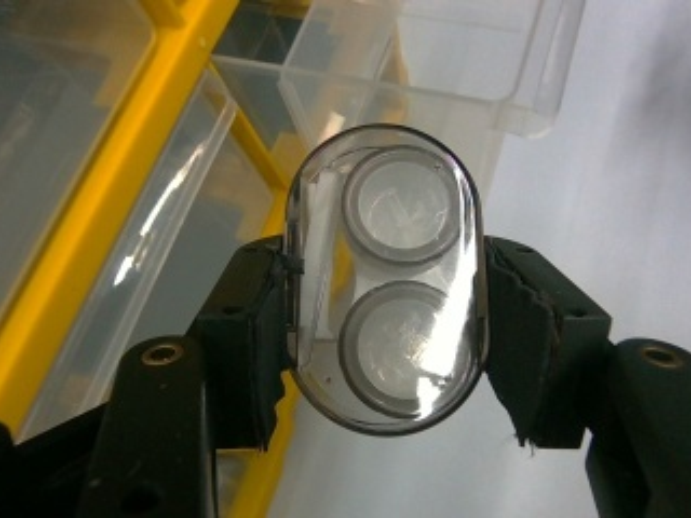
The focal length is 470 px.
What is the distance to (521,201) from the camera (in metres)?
0.32

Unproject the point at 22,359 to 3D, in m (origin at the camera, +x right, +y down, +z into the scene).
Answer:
(-0.078, 0.024, 0.112)

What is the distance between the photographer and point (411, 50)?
0.38 m

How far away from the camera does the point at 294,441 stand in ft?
0.97

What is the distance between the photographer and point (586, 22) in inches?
14.19

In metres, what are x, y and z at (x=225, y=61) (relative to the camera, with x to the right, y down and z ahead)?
(-0.039, -0.063, 0.149)

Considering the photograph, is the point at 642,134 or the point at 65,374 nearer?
the point at 65,374

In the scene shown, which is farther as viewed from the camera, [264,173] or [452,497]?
[452,497]

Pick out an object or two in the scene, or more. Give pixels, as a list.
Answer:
- clear oval case [383, 279]
- clear plastic bin [443, 52]

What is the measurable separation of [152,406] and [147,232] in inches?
3.61

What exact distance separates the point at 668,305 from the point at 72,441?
0.32m

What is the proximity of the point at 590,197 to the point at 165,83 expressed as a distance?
0.924 ft

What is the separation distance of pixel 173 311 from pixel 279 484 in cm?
16.6

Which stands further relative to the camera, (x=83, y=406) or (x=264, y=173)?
(x=264, y=173)

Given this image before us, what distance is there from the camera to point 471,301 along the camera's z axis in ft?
0.28

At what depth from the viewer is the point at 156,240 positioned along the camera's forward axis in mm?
139

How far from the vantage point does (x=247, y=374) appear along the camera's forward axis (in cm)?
7.0

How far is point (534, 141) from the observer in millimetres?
335
